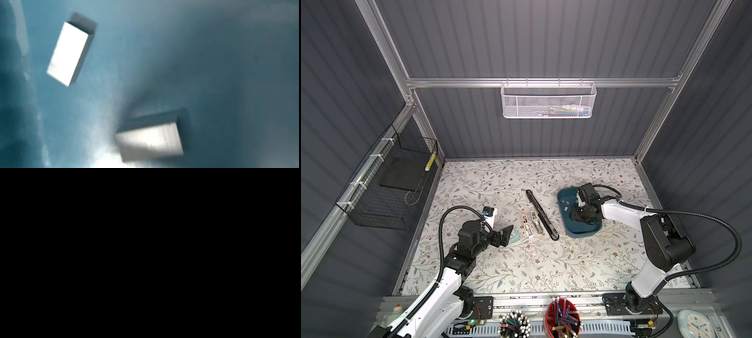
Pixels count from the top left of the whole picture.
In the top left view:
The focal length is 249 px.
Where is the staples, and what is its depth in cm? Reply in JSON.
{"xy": [149, 142], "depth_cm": 10.5}
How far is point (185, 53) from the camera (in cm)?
9.9
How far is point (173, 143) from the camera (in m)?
0.10
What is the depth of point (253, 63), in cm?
9.3
